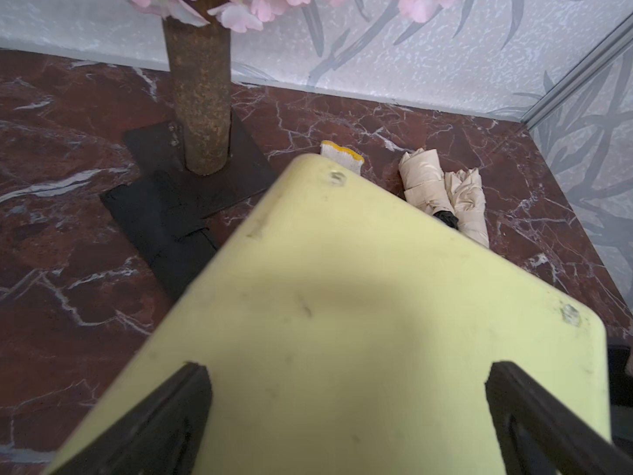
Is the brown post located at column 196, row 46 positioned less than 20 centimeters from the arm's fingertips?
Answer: No
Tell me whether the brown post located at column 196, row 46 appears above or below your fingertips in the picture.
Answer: Above
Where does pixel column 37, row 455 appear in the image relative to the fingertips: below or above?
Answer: Below
